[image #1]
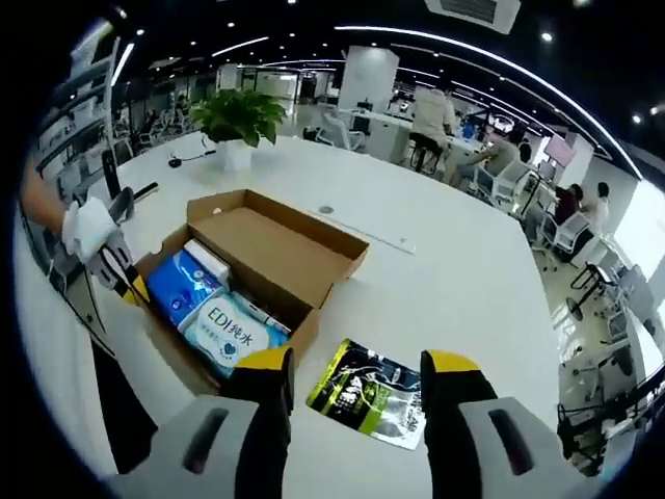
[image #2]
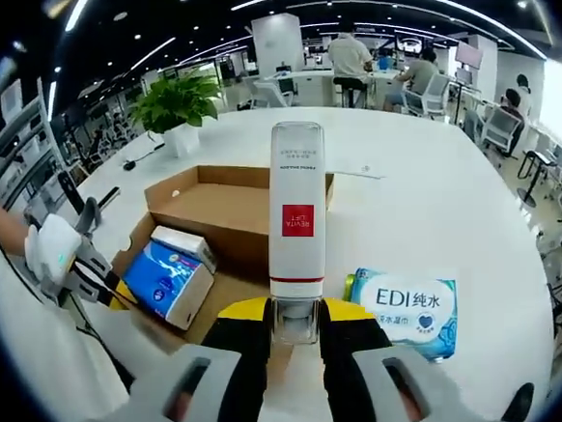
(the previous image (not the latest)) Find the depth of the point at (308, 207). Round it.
23 inches
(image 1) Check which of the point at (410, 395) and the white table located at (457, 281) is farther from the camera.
the white table located at (457, 281)
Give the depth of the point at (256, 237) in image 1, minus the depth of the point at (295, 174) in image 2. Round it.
10 inches
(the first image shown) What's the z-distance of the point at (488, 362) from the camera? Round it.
12 inches
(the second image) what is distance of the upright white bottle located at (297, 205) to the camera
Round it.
4 inches
